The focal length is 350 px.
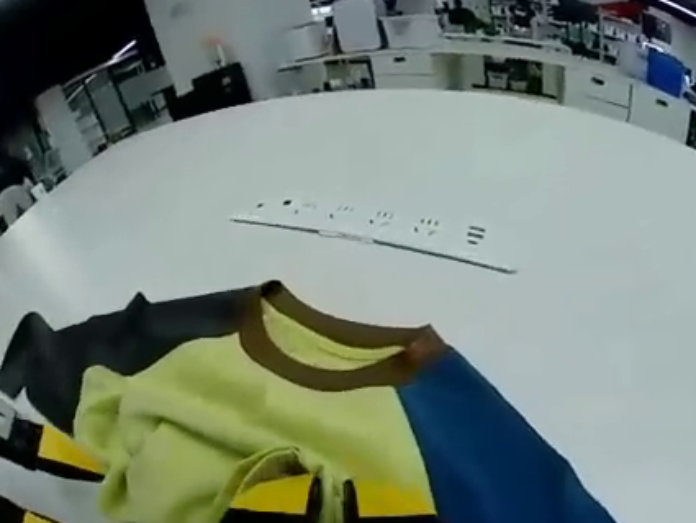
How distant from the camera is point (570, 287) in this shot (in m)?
0.220

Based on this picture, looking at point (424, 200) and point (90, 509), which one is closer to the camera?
point (90, 509)

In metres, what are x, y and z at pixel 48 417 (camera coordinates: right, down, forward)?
(-0.260, 0.123, 0.192)

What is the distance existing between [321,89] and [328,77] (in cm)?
15.9

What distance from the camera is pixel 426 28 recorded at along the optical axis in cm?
170.1

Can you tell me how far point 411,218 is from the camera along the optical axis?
315mm

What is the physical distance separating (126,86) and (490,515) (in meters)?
6.085

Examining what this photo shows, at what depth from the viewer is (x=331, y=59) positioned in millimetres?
1982

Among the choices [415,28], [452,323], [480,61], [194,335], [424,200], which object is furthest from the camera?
[480,61]

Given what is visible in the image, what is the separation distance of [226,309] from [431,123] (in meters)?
0.452

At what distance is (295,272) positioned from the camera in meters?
0.281

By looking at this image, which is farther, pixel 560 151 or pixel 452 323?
pixel 560 151

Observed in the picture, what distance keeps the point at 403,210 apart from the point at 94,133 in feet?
19.422

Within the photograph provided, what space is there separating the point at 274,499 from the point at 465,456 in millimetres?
103

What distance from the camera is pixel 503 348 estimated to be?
192 millimetres

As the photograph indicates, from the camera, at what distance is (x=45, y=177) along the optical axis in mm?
3621

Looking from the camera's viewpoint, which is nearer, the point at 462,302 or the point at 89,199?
the point at 462,302

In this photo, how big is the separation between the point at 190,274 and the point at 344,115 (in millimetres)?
475

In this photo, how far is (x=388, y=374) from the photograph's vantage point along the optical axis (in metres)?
0.187

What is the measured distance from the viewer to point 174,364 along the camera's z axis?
212 mm

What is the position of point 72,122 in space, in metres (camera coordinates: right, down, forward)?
(-4.160, -2.426, 3.833)

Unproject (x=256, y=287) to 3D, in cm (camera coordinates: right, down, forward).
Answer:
(-7.2, 2.0, 26.6)

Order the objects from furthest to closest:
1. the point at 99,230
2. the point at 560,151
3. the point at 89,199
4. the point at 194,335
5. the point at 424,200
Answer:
the point at 89,199
the point at 99,230
the point at 560,151
the point at 424,200
the point at 194,335
